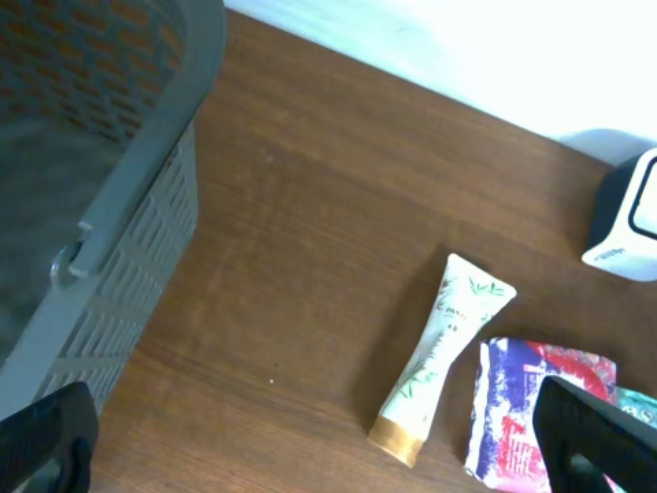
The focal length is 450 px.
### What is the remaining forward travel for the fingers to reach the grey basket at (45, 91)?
36 cm ahead.

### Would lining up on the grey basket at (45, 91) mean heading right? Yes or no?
no

